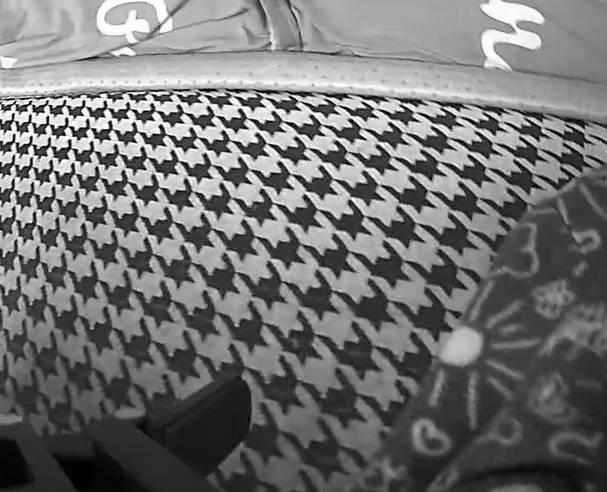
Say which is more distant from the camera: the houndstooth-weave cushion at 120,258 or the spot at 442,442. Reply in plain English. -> Of the houndstooth-weave cushion at 120,258 and the spot at 442,442, the more remote from the camera is the houndstooth-weave cushion at 120,258.
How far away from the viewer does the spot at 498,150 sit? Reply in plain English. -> The range from the camera to the spot at 498,150 is 27.6 cm.
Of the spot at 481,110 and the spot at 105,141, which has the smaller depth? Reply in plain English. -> Out of the spot at 481,110 and the spot at 105,141, closest to the camera is the spot at 481,110.
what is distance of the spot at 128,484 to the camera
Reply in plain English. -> The spot at 128,484 has a depth from the camera of 7.9 cm.
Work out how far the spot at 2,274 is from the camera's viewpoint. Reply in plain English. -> The distance from the camera to the spot at 2,274 comes out to 29.7 cm.
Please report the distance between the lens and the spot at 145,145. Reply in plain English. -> The spot at 145,145 appears at a camera distance of 34.0 cm.
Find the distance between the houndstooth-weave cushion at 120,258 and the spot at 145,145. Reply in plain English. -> As the crow flies, the houndstooth-weave cushion at 120,258 to the spot at 145,145 is 9.1 cm.
